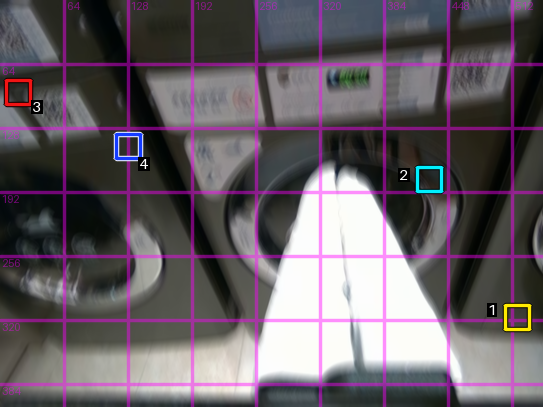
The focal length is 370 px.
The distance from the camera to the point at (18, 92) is 68 centimetres.
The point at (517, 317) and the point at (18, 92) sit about 136 centimetres from each other.
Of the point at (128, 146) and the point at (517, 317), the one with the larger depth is the point at (517, 317).
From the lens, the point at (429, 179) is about 76 centimetres away.
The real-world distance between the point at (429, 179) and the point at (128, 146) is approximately 62 centimetres.
